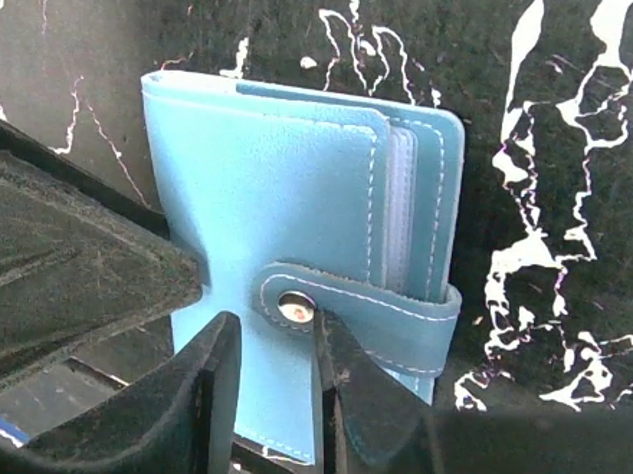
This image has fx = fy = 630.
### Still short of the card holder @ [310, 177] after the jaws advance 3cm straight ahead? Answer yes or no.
No

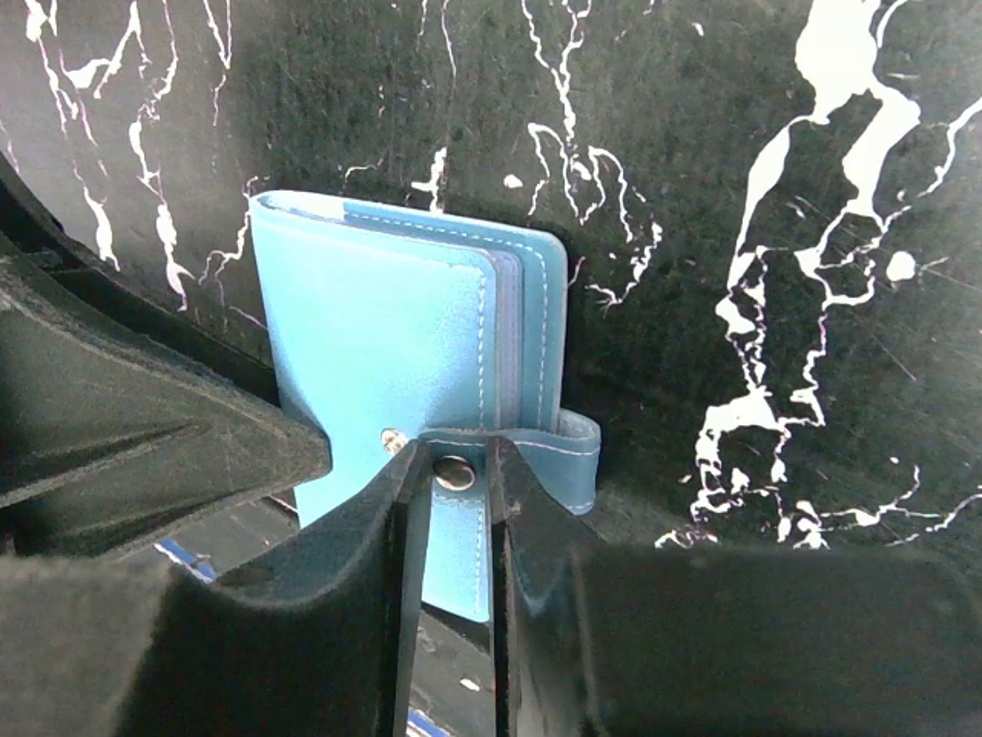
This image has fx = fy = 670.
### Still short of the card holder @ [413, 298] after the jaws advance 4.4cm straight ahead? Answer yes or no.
No

